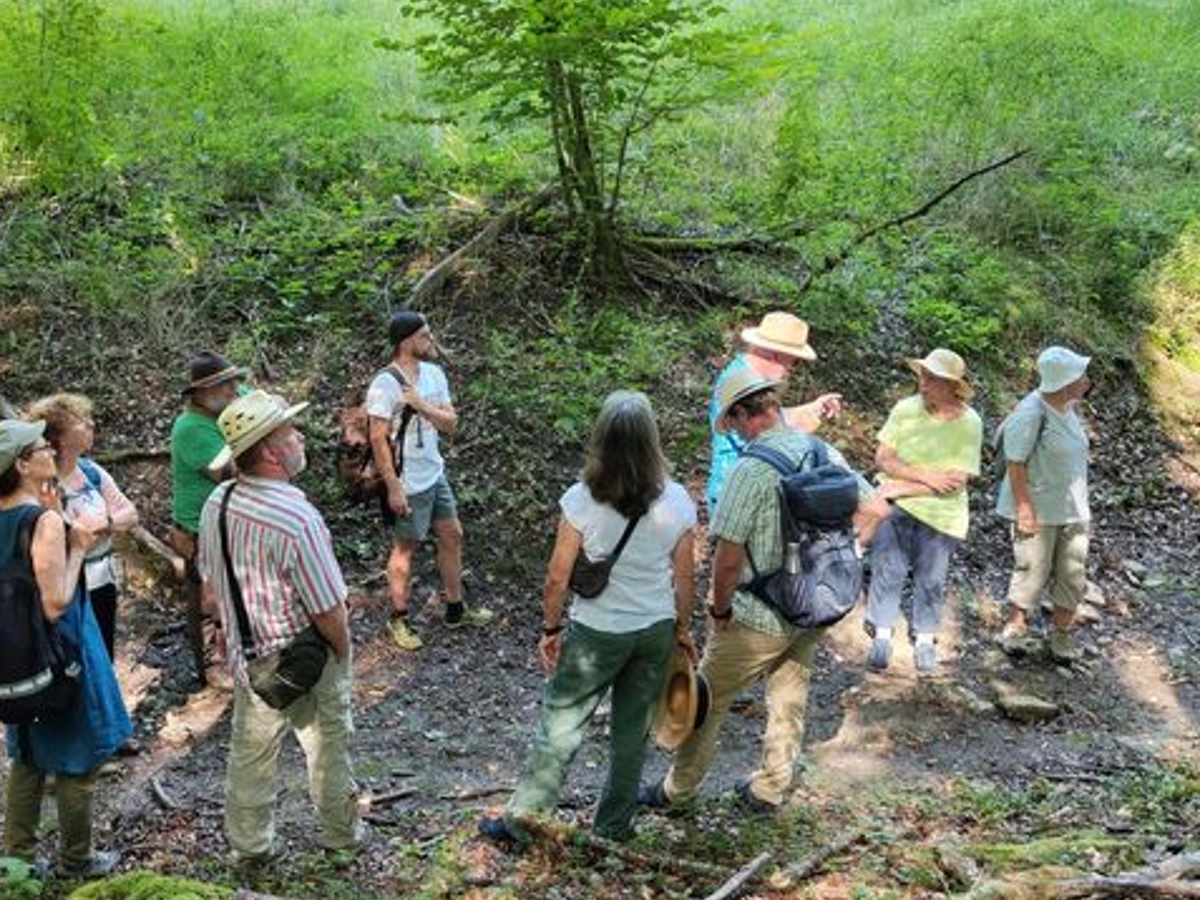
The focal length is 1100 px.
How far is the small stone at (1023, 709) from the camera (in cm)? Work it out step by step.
Endpoints: (994, 702), (1059, 714)
Physical span ≈ 39.1 cm
Apparent span = sqrt((1059 - 994)^2 + (714 - 702)^2) = 66 px
Depth = focal length * physical span / apparent span = 1100 * 39.1 / 66 = 651.7 cm
